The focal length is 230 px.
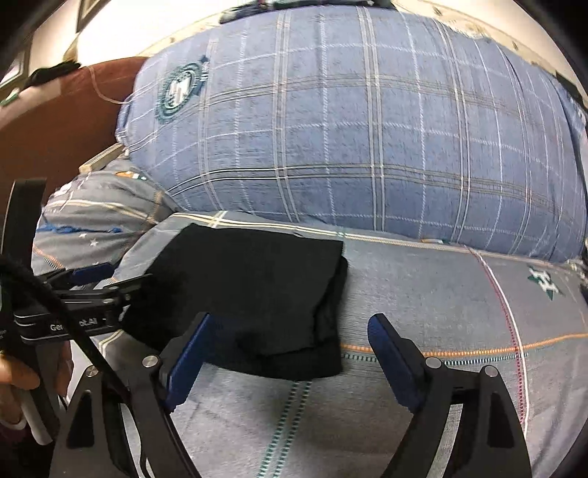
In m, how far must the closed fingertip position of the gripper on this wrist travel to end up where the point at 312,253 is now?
0.087

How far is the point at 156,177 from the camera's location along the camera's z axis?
0.439 meters

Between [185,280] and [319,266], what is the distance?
126 millimetres

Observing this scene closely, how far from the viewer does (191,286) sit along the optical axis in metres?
0.195

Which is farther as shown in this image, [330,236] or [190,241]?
[330,236]

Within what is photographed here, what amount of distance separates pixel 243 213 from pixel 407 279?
12.44 inches

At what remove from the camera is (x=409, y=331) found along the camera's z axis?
19.1 cm

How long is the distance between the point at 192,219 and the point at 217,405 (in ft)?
1.183

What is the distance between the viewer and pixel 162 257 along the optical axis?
0.228 m

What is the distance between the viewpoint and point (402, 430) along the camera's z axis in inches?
4.71

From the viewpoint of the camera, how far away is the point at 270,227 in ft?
1.255

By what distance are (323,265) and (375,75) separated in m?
0.322

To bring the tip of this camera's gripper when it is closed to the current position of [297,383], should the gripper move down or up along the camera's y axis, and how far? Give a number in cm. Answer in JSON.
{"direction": "down", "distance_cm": 7.0}

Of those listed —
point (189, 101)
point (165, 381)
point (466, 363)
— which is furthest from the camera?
point (189, 101)

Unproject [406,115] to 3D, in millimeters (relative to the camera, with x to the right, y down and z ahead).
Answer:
(181, -215, 271)

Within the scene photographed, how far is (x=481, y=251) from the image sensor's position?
29.1 centimetres

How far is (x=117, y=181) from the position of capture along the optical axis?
1.254 ft

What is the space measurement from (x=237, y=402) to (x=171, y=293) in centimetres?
11.4

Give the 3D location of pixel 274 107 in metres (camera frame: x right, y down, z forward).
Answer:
(-0.027, -0.246, 0.324)

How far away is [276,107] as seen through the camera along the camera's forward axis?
0.323 meters

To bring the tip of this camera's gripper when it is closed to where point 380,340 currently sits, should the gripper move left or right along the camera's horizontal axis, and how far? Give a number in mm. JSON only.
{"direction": "right", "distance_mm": 42}

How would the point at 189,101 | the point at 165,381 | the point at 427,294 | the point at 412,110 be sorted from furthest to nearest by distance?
1. the point at 189,101
2. the point at 412,110
3. the point at 427,294
4. the point at 165,381

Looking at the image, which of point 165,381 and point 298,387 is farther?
point 298,387

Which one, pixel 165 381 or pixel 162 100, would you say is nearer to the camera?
pixel 165 381

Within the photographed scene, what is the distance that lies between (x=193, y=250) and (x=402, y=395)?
9.01 inches

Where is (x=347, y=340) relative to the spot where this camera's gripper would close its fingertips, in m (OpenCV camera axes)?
(0.051, 0.044, 0.064)

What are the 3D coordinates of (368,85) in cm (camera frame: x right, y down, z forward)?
(12.2, -26.5, 27.1)
